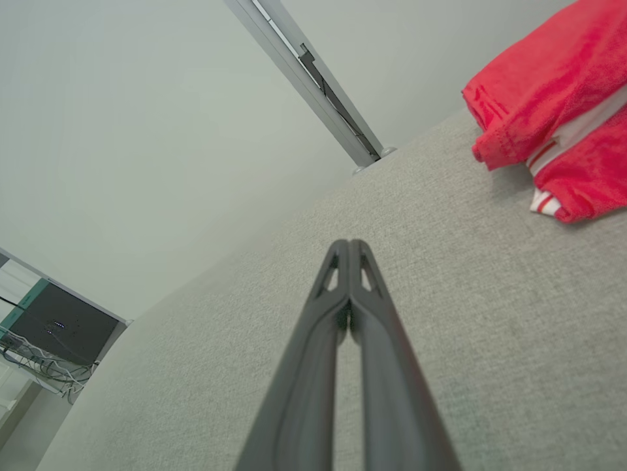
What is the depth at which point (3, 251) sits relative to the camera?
3.170ft

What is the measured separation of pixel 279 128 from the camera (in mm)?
682

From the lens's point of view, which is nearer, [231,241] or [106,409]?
[106,409]

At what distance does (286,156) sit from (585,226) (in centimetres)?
62.7

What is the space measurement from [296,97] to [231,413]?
22.33 inches

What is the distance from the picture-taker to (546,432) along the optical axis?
11.2 centimetres

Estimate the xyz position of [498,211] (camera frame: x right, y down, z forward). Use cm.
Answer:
(11.8, -1.5, 19.3)

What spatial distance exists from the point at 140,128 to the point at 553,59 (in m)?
0.755

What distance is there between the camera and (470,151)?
10.23 inches

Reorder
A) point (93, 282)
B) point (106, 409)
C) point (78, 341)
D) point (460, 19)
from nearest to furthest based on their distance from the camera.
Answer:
point (106, 409) < point (460, 19) < point (93, 282) < point (78, 341)

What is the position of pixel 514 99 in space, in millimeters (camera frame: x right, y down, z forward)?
(131, -89, 193)

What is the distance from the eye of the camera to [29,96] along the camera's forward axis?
2.300 ft

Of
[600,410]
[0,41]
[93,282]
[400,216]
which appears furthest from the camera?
[93,282]

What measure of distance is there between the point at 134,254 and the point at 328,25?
76.8cm

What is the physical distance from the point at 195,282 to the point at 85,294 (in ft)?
2.352

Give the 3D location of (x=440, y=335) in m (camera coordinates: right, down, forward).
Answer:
(0.069, 0.054, 0.167)

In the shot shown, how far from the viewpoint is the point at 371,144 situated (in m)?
0.683

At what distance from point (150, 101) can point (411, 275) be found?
682mm

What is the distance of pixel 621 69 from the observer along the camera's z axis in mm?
128

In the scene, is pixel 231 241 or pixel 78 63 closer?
pixel 78 63

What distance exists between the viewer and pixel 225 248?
895 mm

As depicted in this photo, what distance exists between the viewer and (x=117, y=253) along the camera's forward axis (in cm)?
94.1

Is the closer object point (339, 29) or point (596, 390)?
point (596, 390)
